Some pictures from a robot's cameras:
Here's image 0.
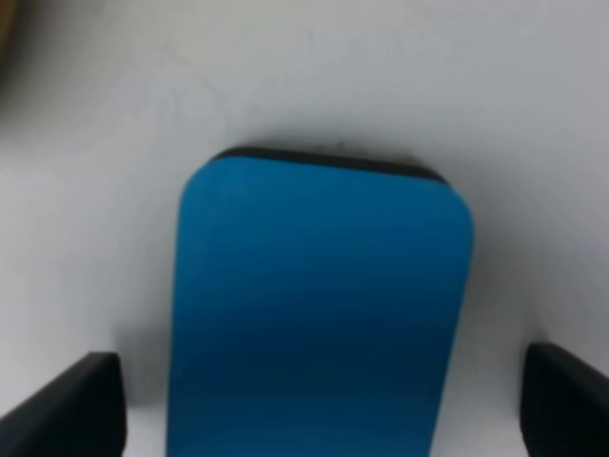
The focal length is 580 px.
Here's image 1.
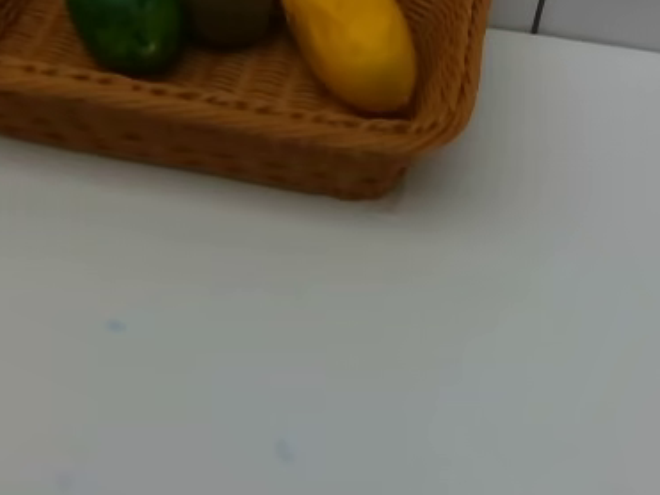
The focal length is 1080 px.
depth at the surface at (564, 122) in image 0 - 5 inches.
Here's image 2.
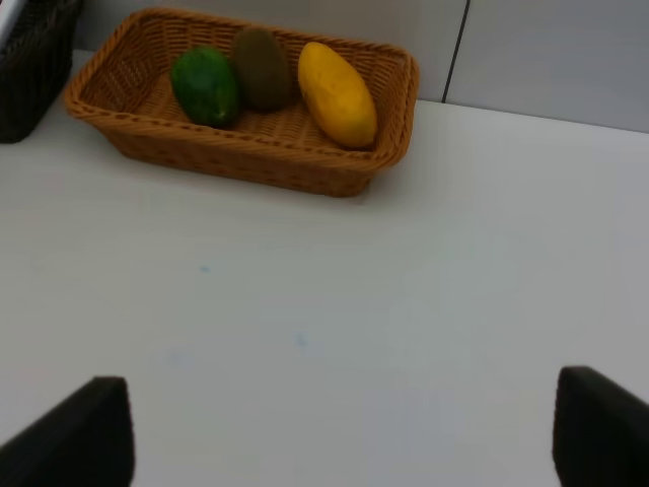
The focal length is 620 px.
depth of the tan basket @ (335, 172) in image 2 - 21 inches.
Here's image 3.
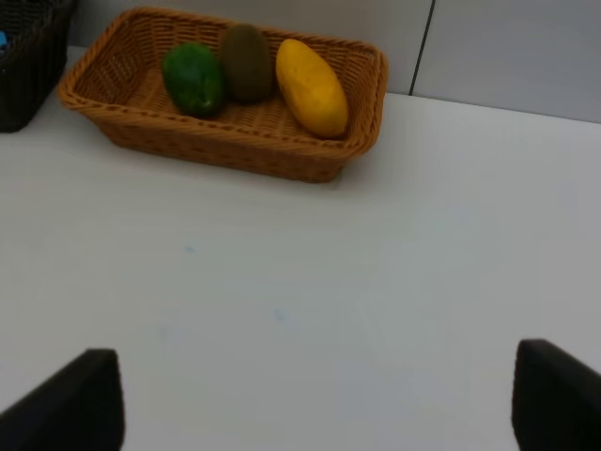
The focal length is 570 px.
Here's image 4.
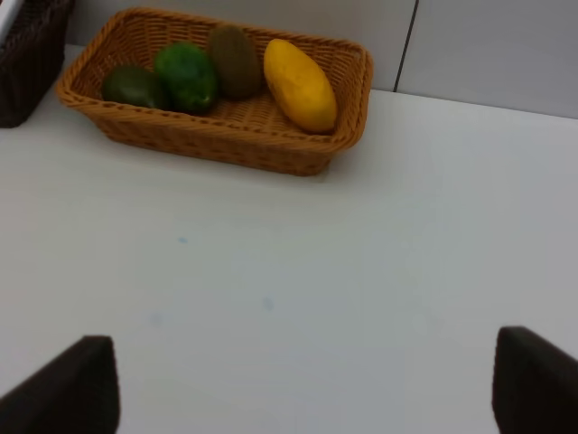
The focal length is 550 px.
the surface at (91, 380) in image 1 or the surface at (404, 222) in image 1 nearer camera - The surface at (91, 380) in image 1.
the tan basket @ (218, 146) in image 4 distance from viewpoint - 21 inches.
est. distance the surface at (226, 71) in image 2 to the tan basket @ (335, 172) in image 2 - 6 inches.
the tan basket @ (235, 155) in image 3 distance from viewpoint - 21 inches.
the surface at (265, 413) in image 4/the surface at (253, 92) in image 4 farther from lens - The surface at (253, 92) in image 4.
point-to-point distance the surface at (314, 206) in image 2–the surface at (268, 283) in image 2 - 4 inches.
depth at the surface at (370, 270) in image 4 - 19 inches.
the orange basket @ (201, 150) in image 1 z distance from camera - 22 inches.
